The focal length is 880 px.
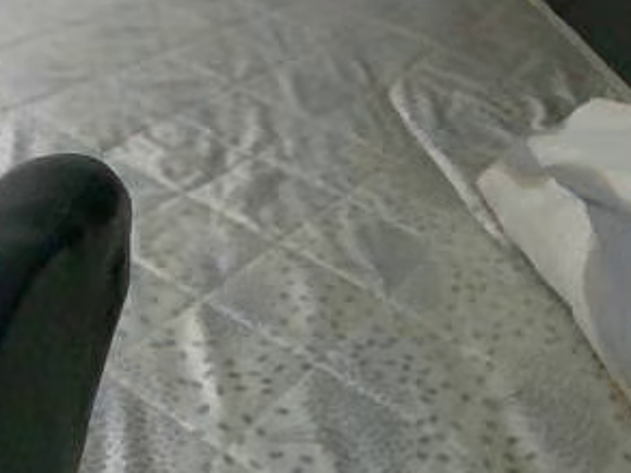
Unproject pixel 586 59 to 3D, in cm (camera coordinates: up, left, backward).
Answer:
(22.5, -34.4, -108.1)

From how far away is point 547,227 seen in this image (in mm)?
683

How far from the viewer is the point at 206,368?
1.920 ft

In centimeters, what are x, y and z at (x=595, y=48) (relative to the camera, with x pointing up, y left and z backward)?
(24.3, -36.3, -110.1)

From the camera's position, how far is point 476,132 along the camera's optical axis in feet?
2.958

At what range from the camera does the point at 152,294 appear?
2.069 feet

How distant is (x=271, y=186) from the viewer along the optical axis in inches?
29.93

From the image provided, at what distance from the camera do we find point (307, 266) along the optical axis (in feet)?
2.249

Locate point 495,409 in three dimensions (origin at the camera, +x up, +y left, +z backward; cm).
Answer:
(-11.8, -12.4, -60.6)

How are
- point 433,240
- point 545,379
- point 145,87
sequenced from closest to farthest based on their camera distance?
point 545,379
point 433,240
point 145,87

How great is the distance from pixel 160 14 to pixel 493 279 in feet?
1.674

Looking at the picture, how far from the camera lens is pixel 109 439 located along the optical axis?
528mm

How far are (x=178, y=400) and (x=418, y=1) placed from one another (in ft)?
2.478

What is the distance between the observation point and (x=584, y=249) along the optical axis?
2.096 ft

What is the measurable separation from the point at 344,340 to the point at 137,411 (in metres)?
0.156

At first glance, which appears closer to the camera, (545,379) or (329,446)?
(329,446)

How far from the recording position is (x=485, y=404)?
1.988ft

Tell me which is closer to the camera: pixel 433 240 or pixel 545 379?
pixel 545 379

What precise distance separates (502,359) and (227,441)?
0.717 ft

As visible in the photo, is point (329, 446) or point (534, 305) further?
point (534, 305)

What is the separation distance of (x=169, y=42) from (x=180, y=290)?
390 mm

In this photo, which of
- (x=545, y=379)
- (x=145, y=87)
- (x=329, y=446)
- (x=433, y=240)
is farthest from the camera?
(x=145, y=87)

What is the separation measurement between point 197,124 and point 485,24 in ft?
1.580
